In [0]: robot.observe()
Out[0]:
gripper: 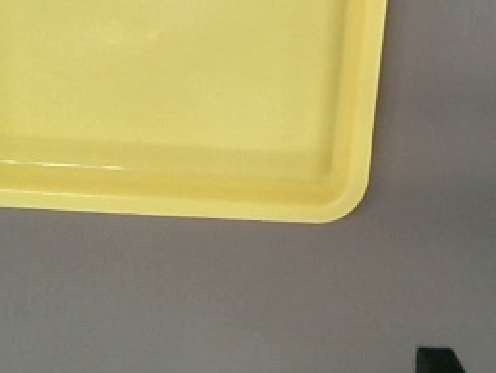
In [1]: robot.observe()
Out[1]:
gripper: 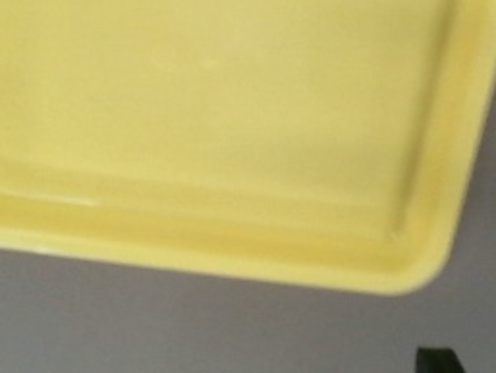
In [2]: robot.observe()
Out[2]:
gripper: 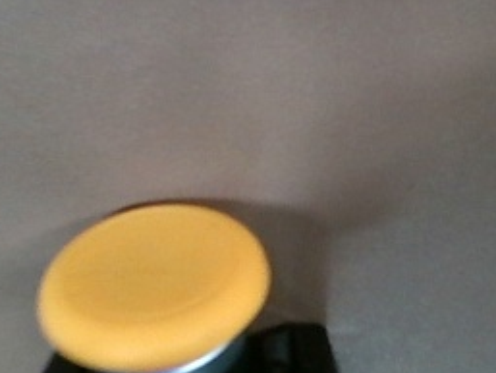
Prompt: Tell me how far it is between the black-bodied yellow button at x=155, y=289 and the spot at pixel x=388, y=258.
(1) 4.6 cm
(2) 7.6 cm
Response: 1

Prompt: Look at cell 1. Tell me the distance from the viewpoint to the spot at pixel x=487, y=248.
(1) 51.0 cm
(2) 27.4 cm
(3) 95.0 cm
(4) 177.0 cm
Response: 1

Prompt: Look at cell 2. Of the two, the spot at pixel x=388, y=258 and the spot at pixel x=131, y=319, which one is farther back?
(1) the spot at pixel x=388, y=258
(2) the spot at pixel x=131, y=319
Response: 1

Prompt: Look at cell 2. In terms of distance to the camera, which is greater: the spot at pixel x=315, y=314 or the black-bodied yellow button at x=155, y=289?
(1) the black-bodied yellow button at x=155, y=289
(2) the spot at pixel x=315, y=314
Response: 2

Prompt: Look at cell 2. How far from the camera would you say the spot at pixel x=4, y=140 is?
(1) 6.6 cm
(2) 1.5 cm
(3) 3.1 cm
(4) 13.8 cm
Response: 4

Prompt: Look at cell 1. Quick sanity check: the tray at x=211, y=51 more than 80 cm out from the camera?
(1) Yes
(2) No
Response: 2

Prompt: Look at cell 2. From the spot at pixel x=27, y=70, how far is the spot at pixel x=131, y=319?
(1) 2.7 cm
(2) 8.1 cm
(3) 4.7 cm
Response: 3

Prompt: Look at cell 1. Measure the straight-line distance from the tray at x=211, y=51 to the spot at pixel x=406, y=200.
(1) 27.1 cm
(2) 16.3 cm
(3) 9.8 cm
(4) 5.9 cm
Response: 2

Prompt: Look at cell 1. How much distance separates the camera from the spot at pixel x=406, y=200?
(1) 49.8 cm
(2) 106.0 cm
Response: 1

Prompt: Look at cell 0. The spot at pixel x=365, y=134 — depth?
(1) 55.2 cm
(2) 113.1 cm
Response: 1

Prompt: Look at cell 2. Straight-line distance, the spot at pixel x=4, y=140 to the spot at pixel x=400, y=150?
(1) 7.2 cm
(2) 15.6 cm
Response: 1

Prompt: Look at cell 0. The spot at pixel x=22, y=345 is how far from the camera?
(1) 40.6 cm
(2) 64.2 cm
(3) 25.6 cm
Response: 2

